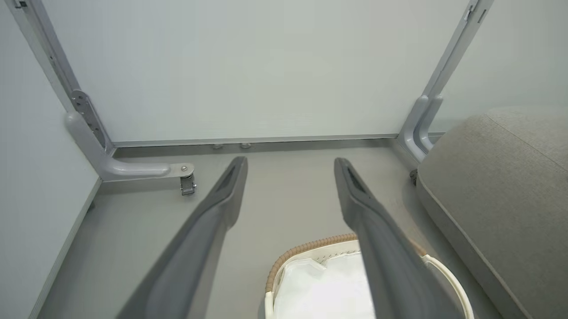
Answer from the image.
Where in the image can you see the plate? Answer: I don't see a plate.
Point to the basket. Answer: (311, 245)
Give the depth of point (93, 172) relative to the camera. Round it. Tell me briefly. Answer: The distance from the camera to point (93, 172) is 47 centimeters.
